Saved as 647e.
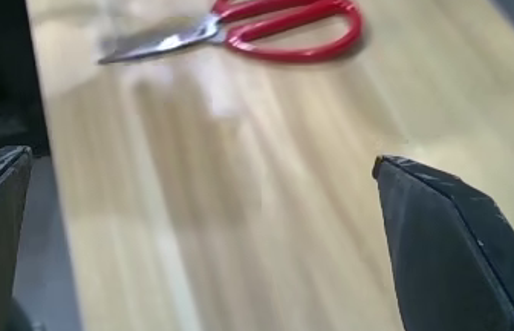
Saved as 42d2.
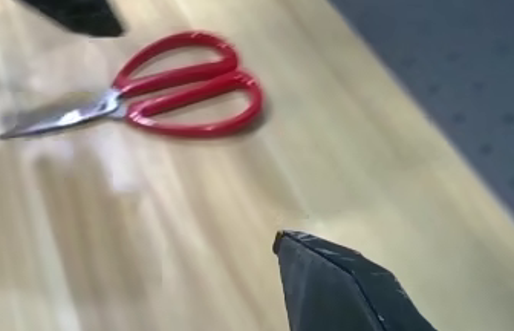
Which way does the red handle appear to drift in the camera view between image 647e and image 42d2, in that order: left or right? left
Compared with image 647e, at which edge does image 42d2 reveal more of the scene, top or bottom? top
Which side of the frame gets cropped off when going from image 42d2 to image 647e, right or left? right
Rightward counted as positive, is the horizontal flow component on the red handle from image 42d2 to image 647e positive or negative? positive
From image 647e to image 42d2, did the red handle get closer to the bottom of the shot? yes
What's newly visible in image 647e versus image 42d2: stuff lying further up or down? down
